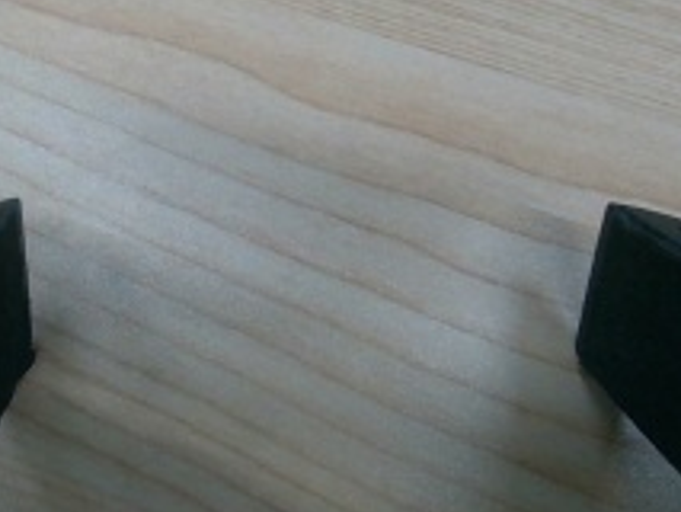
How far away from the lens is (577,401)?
0.343 feet

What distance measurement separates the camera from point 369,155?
117 mm

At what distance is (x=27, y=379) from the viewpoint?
0.095m

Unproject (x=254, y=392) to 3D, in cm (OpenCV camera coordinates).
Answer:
(-1.2, 1.9, 9.8)

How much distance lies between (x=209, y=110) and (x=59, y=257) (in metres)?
0.036

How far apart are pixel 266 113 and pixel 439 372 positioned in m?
0.051

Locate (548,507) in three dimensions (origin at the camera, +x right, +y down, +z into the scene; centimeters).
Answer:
(2.6, 3.3, 9.8)

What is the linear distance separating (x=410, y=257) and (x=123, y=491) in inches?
2.12

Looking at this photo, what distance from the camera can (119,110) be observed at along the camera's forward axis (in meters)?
0.115

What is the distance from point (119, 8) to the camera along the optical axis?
0.407ft

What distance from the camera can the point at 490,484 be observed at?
0.098m

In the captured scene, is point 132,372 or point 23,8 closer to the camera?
point 132,372

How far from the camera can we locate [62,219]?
10.5 centimetres

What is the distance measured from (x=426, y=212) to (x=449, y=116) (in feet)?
0.064

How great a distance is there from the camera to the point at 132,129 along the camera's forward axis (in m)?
0.114

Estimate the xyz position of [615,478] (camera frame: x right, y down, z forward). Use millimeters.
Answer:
(36, 29, 101)

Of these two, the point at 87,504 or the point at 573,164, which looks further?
the point at 573,164

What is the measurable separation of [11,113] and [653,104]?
0.367ft

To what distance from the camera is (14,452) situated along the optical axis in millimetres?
91

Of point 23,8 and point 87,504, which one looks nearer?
point 87,504

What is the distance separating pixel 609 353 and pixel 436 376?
0.022 meters
